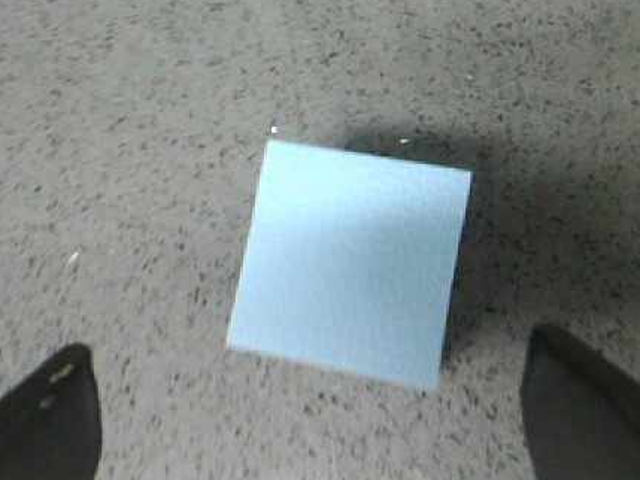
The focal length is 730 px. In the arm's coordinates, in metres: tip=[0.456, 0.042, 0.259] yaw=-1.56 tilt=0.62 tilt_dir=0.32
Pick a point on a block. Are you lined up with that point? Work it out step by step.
Block: at (343, 289)
Where the gripper would land if lowered vertically: (391, 378)
Error right in the image: about -0.012 m
Error up in the image: about 0.024 m
Image right, in the arm's axes = (cos(yaw), sin(yaw)) = (cos(-1.56), sin(-1.56)) = (0.011, -1.000)
Image up, in the arm's axes = (-sin(yaw), cos(yaw)) = (1.000, 0.011)
Move = error right * image right + error up * image up = -0.012 * (0.011, -1.000) + 0.024 * (1.000, 0.011) = (0.024, 0.012) m
Goal = tip + move = (0.456, 0.042) + (0.024, 0.012) = (0.480, 0.054) m
Length of the move = sqrt(0.024^2 + 0.012^2) = 0.027 m
Lined up (within 0.02 m)? 0.027 >= 0.02, so no
